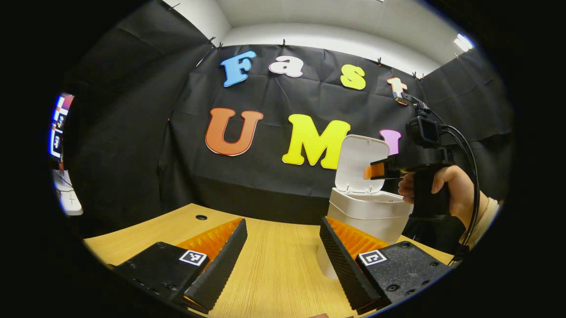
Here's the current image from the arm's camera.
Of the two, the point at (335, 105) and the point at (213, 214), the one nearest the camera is the point at (213, 214).
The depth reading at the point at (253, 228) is 0.584 m.
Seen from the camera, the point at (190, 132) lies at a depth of 0.708 m.
